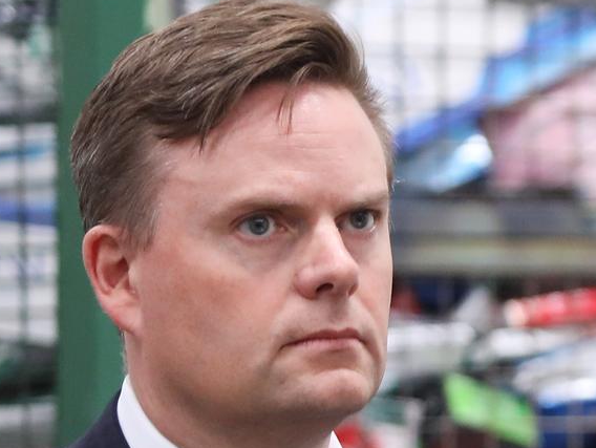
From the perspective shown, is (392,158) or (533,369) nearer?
(392,158)

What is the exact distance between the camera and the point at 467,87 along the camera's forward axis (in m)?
6.87

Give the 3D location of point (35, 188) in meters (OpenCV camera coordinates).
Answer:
(-0.56, -0.08, 5.38)

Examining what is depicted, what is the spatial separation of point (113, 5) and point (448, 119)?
332cm

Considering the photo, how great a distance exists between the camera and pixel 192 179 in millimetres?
2569

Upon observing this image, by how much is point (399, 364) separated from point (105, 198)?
4099mm

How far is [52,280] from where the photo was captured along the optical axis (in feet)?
17.3

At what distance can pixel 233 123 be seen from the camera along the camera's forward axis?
8.46 feet

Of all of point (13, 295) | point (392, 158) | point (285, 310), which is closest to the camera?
point (285, 310)

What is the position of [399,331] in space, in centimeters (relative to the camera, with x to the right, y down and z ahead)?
(27, 29, 685)

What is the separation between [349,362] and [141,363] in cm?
31

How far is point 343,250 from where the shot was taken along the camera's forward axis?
2545 millimetres

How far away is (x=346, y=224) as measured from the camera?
2627 millimetres

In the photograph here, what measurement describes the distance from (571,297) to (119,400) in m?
4.32

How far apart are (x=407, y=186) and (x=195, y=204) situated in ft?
13.9

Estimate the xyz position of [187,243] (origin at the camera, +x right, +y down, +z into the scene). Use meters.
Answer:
(-0.11, 0.02, 2.57)

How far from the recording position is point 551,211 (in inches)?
272

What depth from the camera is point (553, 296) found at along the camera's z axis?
6957 mm

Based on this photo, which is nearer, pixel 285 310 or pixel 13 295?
pixel 285 310

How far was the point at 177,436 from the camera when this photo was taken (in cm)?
266

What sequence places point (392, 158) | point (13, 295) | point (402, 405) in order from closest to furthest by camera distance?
point (392, 158), point (13, 295), point (402, 405)

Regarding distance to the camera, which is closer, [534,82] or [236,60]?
[236,60]

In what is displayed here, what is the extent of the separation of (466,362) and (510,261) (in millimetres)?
300
